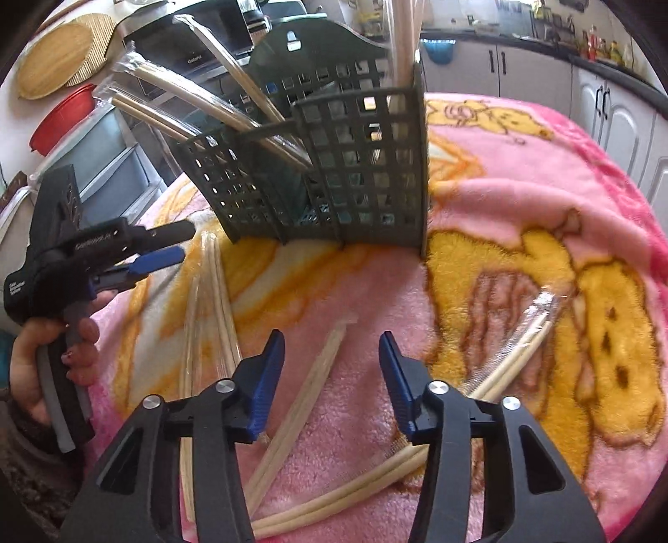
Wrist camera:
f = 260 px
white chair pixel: not visible
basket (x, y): 334,167
